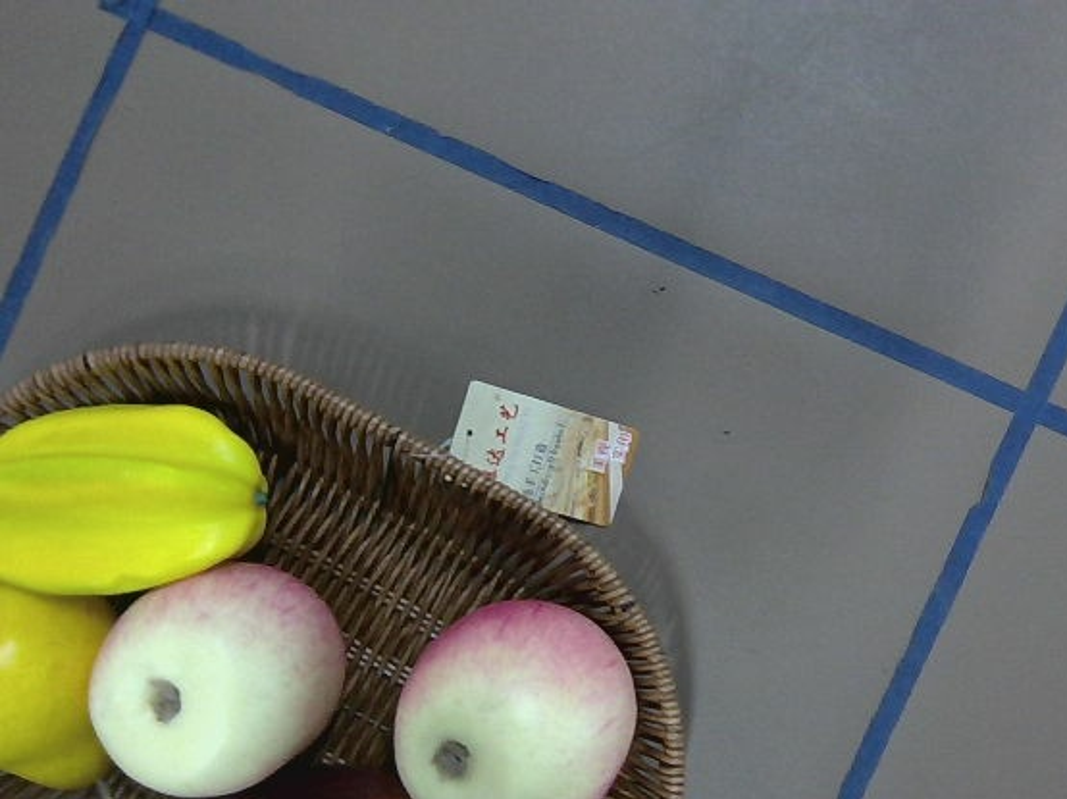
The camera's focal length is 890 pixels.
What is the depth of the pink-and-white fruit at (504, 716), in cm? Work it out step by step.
Actual size ~ 7.7 cm
Endpoints: (412, 670), (617, 773)
Size in the image = sqrt((617 - 412)**2 + (773 - 670)**2) = 229 px
Distance = focal length * actual size / size in the image = 890 * 7.7 / 229 = 29.9 cm
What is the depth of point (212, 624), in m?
0.293
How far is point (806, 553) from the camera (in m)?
0.367
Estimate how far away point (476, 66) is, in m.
0.363
